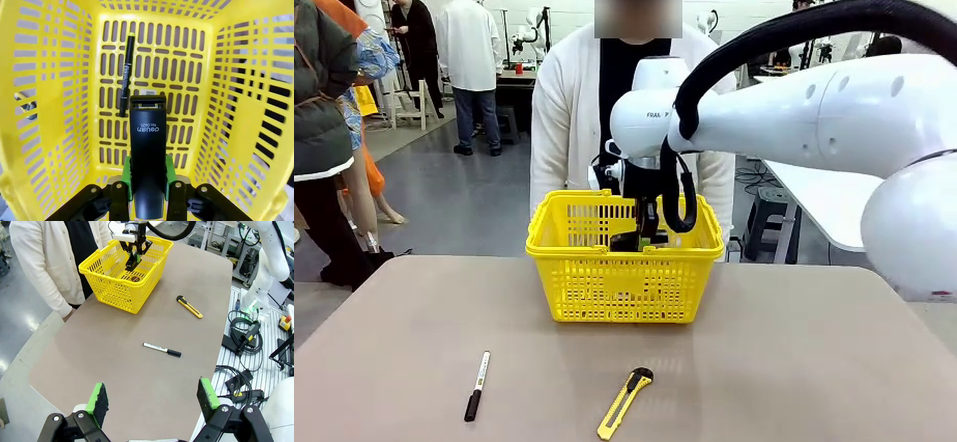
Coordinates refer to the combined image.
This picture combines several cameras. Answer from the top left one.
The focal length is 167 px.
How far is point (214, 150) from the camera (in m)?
0.228
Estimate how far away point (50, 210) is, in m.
0.153
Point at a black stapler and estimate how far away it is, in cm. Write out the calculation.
Location: (147, 156)
Opposite edges: (130, 157), (165, 157)
Apparent size = 165 - 130 = 35 px
Real size ≈ 2.5 cm
Depth = focal length × real size / apparent size = 167 × 2.5 / 35 = 11.9 cm
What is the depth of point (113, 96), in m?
0.263
